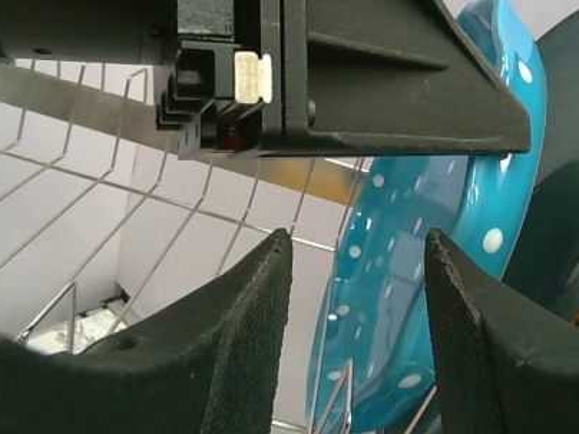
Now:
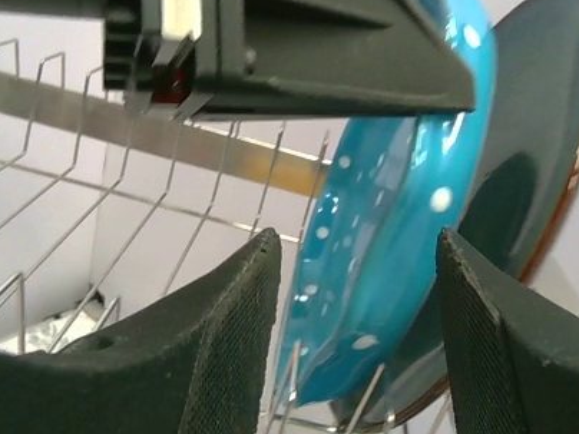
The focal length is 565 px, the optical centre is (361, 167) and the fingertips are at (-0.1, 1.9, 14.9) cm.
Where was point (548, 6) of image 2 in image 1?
out of view
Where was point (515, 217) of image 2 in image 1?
[574, 239]
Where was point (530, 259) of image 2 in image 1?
out of view
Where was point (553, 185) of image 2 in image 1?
out of view
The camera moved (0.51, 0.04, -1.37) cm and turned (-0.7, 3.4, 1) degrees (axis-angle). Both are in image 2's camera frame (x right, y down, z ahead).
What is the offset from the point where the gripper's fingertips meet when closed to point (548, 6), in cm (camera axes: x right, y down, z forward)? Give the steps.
Match in image 1: out of view, so can't triangulate
Depth ≈ 24.1 cm
Right of the camera = (x - centre x) · depth / focal length = (548 - 361) · 24.1 / 565 = 8.0 cm
Down from the camera = (y - centre y) · depth / focal length = (6 - 167) · 24.1 / 565 = -6.9 cm
From the fingertips = (right, down, depth) - fingertips = (8.0, -6.9, 24.1) - (-0.1, 1.9, 14.9) = (8.1, -8.8, 9.2) cm
Between the fingers? no
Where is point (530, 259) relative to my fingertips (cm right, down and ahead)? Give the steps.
Match in image 1: out of view, so can't triangulate
Depth ≈ 15.8 cm
Right of the camera = (x - centre x) · depth / focal length = (530 - 361) · 15.8 / 565 = 4.7 cm
Down from the camera = (y - centre y) · depth / focal length = (259 - 167) · 15.8 / 565 = 2.6 cm
From the fingertips = (right, down, depth) - fingertips = (4.7, 2.6, 15.8) - (-0.1, 1.9, 14.9) = (4.8, 0.7, 0.9) cm
Between the fingers? maybe
